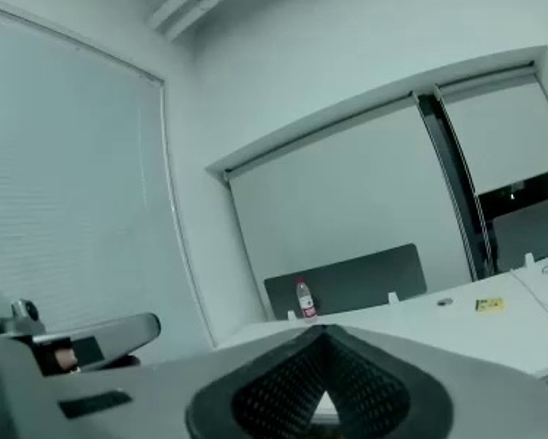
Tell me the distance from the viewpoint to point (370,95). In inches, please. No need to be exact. Depth: 38 in.
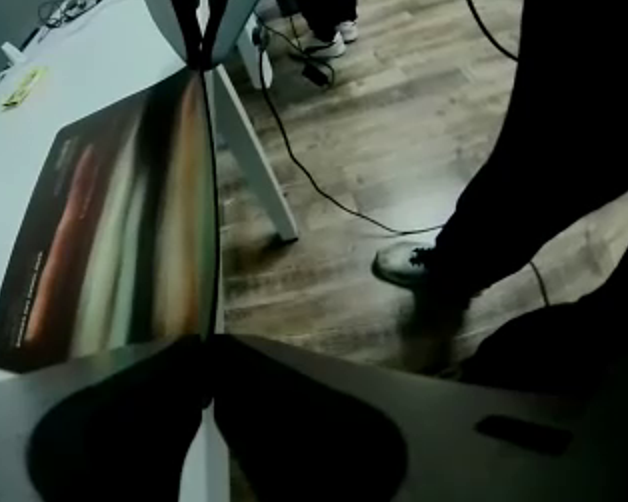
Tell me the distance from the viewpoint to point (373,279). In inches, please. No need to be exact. Depth: 37 in.
